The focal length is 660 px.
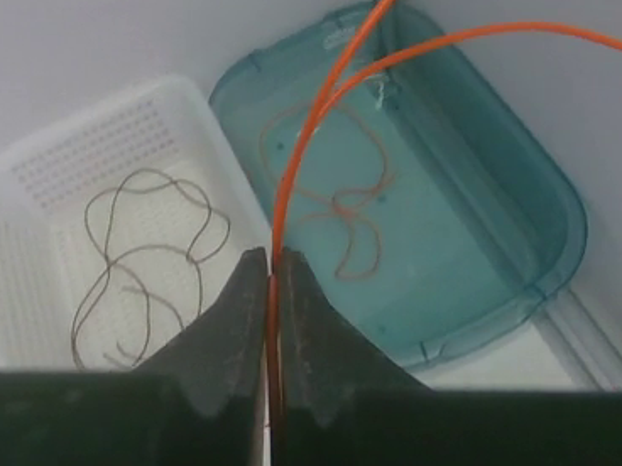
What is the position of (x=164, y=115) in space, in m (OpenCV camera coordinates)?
(-0.158, -0.127, 0.695)

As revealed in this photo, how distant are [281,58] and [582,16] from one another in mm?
354

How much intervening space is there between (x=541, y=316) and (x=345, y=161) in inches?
9.83

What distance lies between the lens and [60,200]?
2.365 ft

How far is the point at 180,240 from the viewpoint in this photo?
0.696 meters

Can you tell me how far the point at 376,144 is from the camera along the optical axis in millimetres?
715

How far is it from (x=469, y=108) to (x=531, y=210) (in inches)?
4.69

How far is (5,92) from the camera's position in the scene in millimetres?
609

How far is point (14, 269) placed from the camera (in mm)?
645

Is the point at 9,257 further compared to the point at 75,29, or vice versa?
the point at 9,257

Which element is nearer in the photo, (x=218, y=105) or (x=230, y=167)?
(x=230, y=167)

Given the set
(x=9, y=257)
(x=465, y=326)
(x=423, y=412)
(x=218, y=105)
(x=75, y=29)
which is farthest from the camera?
(x=218, y=105)

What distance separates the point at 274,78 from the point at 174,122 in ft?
0.395

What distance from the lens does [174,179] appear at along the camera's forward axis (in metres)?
0.731

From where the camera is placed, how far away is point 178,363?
0.272 feet

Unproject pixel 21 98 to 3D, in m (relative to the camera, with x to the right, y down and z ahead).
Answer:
(-0.284, -0.132, 0.623)

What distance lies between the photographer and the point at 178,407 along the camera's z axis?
3.6 centimetres

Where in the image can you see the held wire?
(316, 119)
